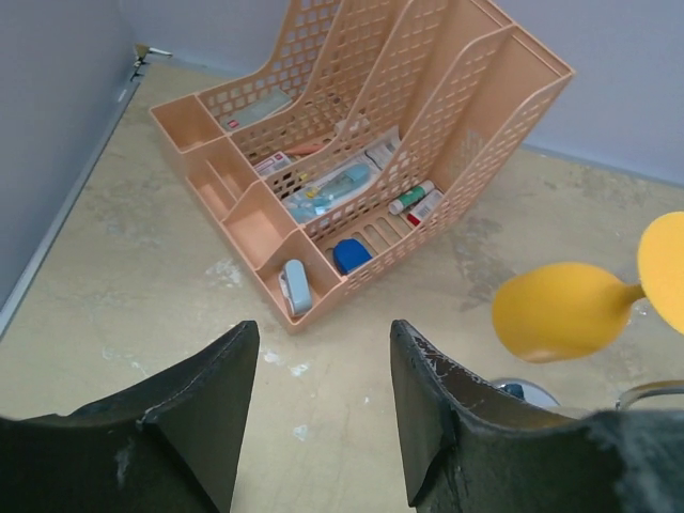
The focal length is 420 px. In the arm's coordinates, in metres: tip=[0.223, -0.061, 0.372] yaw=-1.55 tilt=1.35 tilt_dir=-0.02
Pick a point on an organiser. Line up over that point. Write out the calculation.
Organiser: at (460, 77)
Going straight down, the gripper lands at: (277, 441)
Error right in the picture ≈ 0.156 m
Error up in the picture ≈ 0.335 m
Picture right, in the arm's axes = (cos(yaw), sin(yaw)) = (cos(-1.55), sin(-1.55)) = (0.021, -1.000)
Picture up, in the arm's axes = (-sin(yaw), cos(yaw)) = (1.000, 0.021)
Move = error right × picture right + error up × picture up = 0.156 × (0.021, -1.000) + 0.335 × (1.000, 0.021) = (0.338, -0.149) m
Goal = tip + move = (0.223, -0.061) + (0.338, -0.149) = (0.561, -0.210) m
Length of the move = √(0.338² + (-0.149)²) = 0.369 m
Lined up to begin with (within 0.02 m)? 0.369 ≥ 0.02, so no
